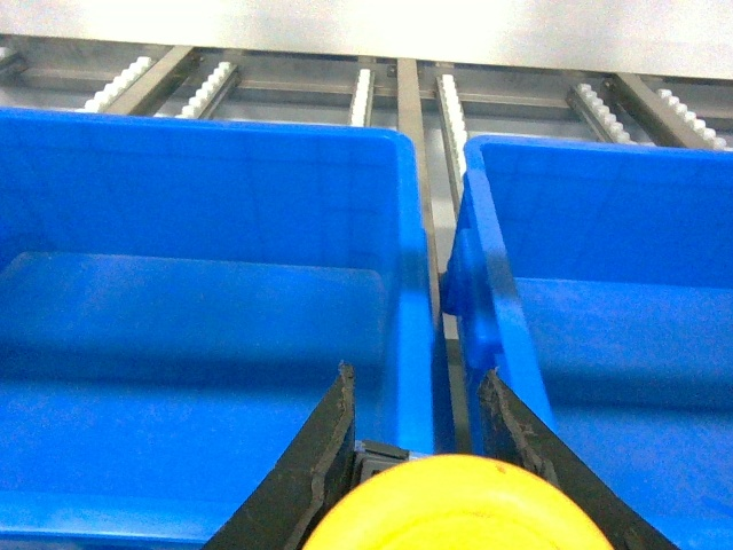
**Out of the yellow button located at [452, 504] and pixel [360, 336], which one is the farther away? Answer in a sentence.**
I think pixel [360, 336].

**Out of pixel [276, 96] and pixel [698, 325], which one is the farther away? Answer in a sentence.**
I think pixel [276, 96].

**Out of pixel [629, 487] and pixel [590, 306], which one is the farther away? Answer in a sentence.**
I think pixel [590, 306].

**Out of pixel [600, 293] and pixel [61, 87], which one is the farther away? Answer in a sentence.**
I think pixel [61, 87].

**Give me the direct distance from the yellow button located at [452, 504] to pixel [360, 336]. Measure in centimetres. Tell me briefly.**
Just about 37.2 centimeters.

**So how far is pixel [61, 87] from pixel [600, 293] in centimetres? Tell me briefly.**
About 109.1 centimeters apart.

